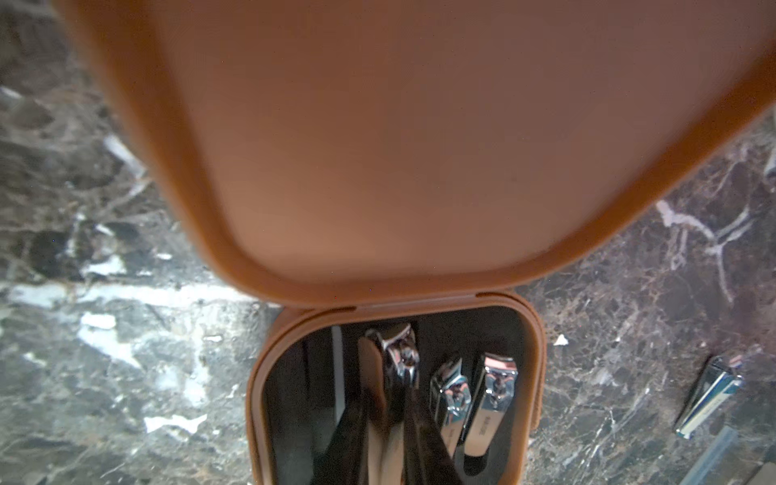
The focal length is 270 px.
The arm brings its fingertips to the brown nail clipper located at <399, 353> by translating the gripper 0.004 m right, 0.019 m up and 0.003 m forward.
